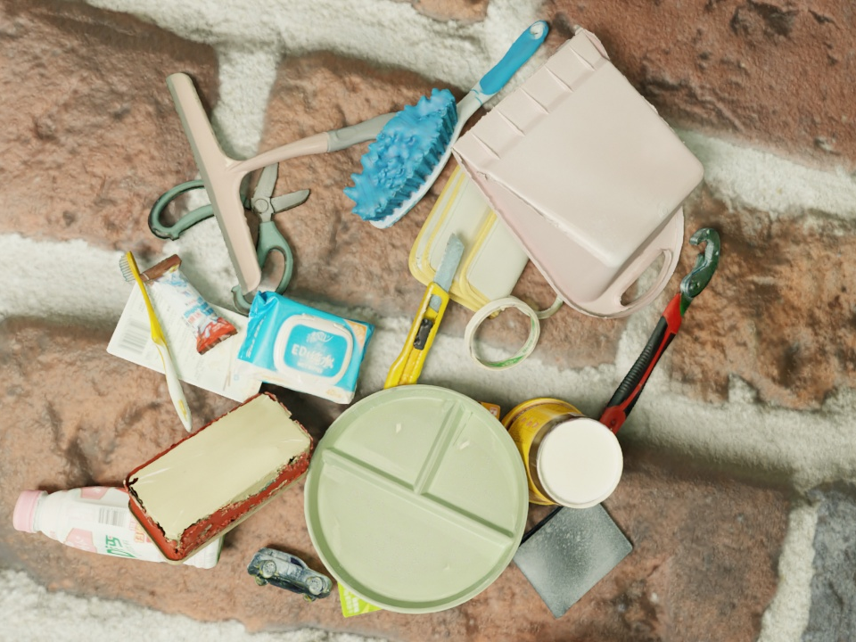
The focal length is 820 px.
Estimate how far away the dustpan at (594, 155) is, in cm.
90.3
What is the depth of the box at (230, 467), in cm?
78.8
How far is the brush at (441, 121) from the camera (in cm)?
88.3
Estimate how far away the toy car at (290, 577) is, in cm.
85.3
